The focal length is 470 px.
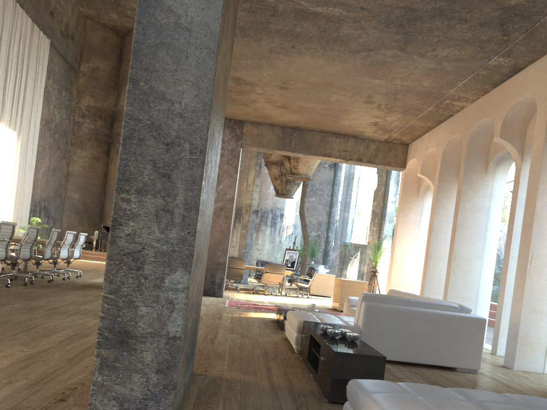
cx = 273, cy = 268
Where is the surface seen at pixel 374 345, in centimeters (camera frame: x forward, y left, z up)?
(495, -107, -81)

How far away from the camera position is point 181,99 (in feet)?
8.07

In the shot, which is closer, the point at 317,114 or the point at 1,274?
the point at 1,274

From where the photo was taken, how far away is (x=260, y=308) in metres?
8.93

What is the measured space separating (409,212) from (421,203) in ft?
1.11

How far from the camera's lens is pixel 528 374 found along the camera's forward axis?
5.42 meters

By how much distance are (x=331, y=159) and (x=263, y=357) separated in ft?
22.5

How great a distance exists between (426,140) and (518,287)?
15.1ft

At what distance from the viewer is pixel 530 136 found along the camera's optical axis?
6.51 metres

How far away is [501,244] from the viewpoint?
3245 centimetres

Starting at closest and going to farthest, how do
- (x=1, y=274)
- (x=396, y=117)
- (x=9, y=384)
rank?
1. (x=9, y=384)
2. (x=1, y=274)
3. (x=396, y=117)

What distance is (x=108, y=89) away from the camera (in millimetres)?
24108

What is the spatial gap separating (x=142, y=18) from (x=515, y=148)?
19.2 ft

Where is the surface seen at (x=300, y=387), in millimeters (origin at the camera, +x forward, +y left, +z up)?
(3577, -206, -910)

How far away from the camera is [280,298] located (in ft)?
39.3

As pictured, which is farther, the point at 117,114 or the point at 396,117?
the point at 117,114

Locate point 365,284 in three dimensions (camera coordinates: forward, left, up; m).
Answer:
(10.38, -2.03, -0.35)

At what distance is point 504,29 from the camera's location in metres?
5.28

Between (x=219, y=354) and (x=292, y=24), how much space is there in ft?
13.5

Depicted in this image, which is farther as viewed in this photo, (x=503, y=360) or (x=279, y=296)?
(x=279, y=296)

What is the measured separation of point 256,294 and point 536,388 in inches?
328

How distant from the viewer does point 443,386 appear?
425 centimetres

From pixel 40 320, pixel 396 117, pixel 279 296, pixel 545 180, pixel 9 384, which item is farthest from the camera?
pixel 279 296
